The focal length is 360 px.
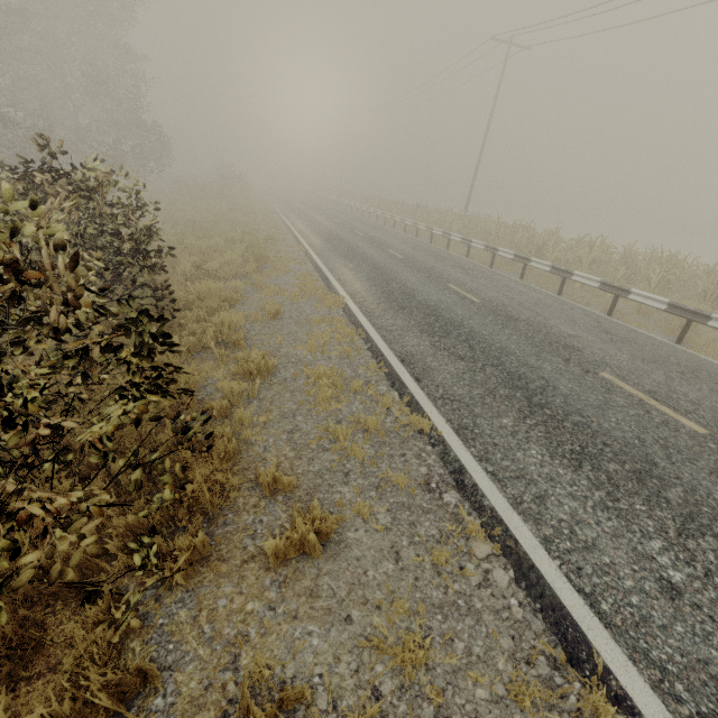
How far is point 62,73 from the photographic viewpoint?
24.9 meters

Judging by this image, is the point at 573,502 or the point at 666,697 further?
the point at 573,502

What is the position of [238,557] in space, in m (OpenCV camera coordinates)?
(-1.07, 1.75, 3.18)

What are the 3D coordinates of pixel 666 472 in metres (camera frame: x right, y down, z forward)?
(3.65, 1.35, 4.25)

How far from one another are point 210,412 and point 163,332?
2.49 metres

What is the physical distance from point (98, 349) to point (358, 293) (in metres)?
8.09

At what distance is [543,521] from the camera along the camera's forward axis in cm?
358

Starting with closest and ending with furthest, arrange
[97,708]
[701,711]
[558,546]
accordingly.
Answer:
1. [97,708]
2. [701,711]
3. [558,546]

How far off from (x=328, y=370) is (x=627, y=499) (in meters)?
4.26

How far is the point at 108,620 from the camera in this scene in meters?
2.36

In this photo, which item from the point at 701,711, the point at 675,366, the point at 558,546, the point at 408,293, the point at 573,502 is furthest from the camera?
the point at 408,293

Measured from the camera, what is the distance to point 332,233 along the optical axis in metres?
19.7

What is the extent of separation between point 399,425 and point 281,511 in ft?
6.70

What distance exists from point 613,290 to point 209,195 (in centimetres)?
3267

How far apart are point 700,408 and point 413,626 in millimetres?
5891

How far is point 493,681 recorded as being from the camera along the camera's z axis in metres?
2.52

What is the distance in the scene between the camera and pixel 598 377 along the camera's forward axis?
636 centimetres

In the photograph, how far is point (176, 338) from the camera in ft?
19.2

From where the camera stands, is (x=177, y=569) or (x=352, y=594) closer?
(x=177, y=569)

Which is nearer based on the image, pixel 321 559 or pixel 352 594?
pixel 352 594

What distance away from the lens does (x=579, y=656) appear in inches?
104

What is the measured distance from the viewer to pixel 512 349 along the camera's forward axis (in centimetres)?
720
